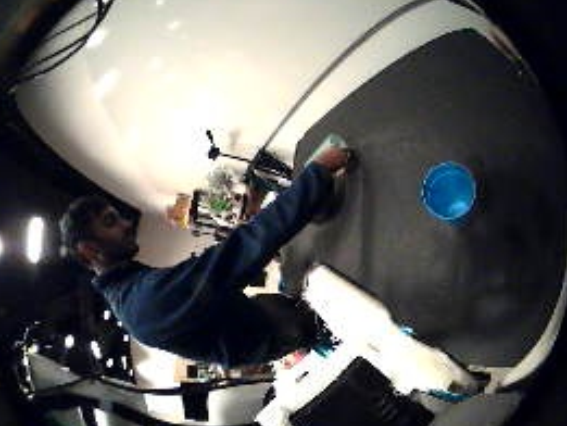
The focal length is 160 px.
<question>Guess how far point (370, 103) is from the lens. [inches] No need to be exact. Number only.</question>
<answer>21</answer>
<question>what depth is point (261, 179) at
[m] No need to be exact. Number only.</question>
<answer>1.59</answer>
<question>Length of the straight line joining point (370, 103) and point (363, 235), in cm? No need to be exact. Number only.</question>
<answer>51</answer>
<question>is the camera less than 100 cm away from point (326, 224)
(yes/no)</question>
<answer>Yes.</answer>
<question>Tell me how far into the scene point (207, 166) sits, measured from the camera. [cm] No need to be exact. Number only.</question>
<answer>154</answer>
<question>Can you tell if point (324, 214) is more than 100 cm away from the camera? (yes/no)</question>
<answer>No.</answer>
